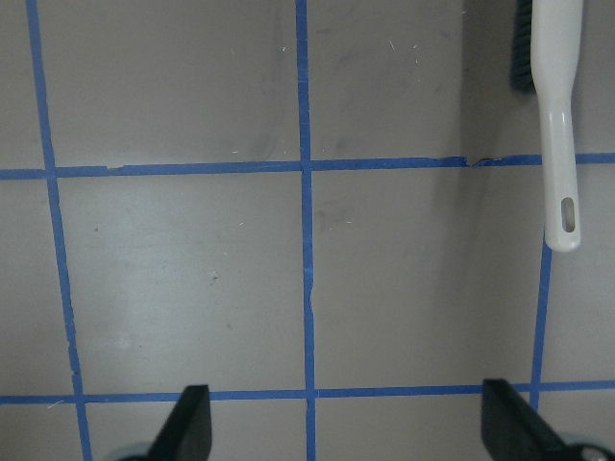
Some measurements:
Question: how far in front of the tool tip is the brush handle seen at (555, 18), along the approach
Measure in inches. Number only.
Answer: 8.5

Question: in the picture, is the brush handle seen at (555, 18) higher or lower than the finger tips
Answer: higher

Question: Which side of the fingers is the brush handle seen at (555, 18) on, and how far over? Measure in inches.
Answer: right: 7.2

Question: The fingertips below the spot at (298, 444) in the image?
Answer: no

